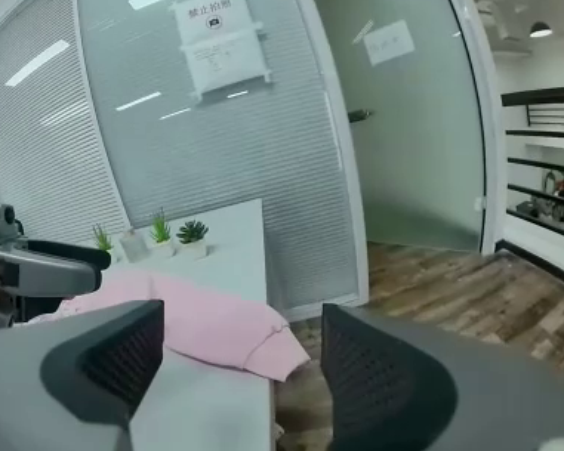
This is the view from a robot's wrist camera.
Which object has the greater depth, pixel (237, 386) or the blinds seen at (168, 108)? blinds seen at (168, 108)
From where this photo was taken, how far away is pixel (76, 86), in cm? 69
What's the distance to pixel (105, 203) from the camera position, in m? 0.92
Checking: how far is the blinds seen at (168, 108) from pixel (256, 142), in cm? 43
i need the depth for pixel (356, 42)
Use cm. 121
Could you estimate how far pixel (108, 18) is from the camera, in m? 0.60
